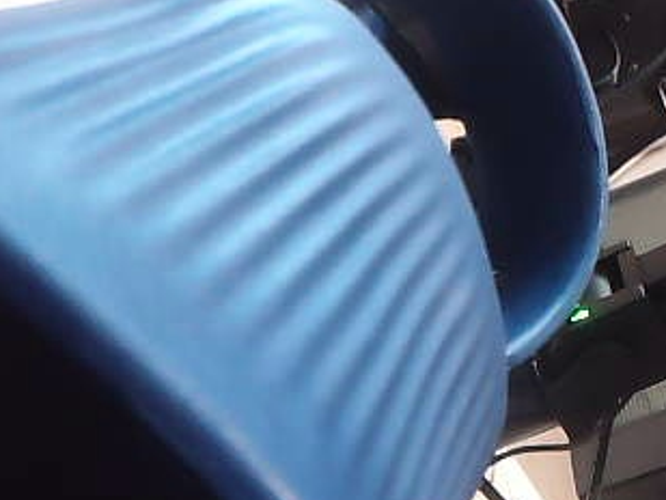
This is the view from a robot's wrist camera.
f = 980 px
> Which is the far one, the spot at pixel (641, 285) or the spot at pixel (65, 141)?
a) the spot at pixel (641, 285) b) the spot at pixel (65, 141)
a) the spot at pixel (641, 285)
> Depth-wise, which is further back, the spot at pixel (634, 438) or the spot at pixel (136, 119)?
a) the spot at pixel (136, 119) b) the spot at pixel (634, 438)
b) the spot at pixel (634, 438)
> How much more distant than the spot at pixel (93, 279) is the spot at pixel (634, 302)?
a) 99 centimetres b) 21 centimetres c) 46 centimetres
c) 46 centimetres
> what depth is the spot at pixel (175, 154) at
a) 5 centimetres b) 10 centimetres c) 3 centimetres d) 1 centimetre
b) 10 centimetres
